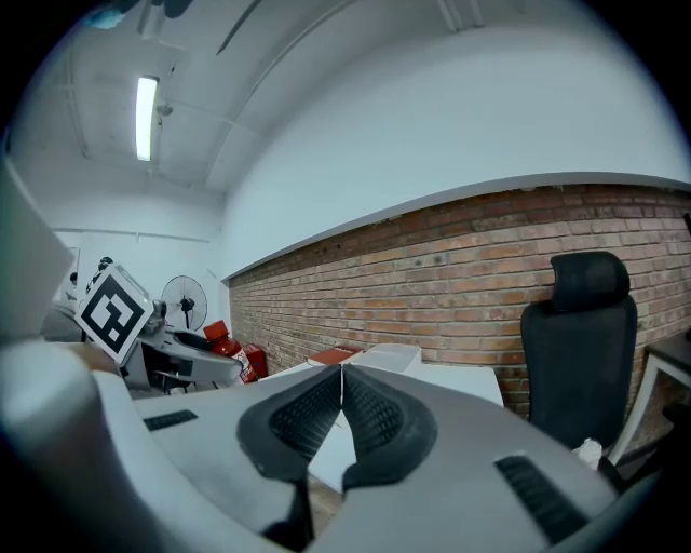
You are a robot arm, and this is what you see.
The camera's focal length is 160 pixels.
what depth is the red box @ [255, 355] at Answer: 1391 mm
